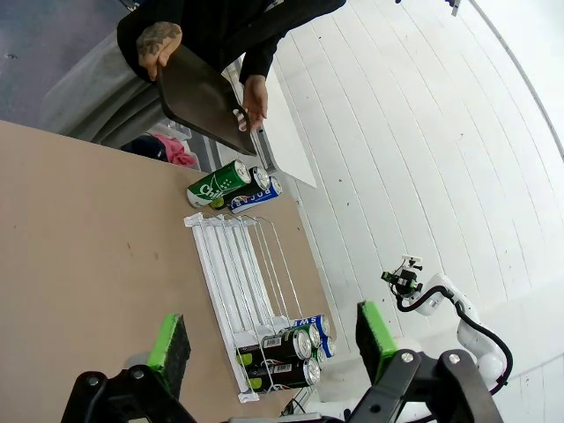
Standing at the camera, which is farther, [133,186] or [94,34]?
[94,34]

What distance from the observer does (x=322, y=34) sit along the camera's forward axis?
2.296 m

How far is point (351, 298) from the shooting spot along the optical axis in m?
2.074

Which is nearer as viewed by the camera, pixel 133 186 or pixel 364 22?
pixel 133 186

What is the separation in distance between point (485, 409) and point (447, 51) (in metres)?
2.547

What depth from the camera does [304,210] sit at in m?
2.228

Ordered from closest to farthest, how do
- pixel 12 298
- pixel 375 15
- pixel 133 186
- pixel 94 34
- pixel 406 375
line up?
pixel 406 375
pixel 12 298
pixel 133 186
pixel 94 34
pixel 375 15

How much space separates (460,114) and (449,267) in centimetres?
103.9

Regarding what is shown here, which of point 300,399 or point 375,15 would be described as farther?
point 375,15

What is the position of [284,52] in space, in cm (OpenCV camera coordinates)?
(2.6, -133.8, 240.1)

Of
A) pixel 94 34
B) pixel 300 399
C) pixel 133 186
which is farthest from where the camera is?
pixel 94 34

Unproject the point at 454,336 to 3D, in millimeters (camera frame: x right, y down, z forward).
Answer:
(1130, 787, 1775)

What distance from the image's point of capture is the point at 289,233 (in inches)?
42.20

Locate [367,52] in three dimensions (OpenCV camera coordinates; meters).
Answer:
(0.652, -1.235, 2.154)

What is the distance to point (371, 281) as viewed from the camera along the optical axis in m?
2.030

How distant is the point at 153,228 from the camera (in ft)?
1.671

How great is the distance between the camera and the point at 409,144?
78.84 inches

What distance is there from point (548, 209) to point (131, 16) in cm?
241.0

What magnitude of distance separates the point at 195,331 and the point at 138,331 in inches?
4.88

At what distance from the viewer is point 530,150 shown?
1.680 meters

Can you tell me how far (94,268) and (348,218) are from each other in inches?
73.91

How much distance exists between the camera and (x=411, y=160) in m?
1.990

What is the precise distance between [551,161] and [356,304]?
1724 millimetres
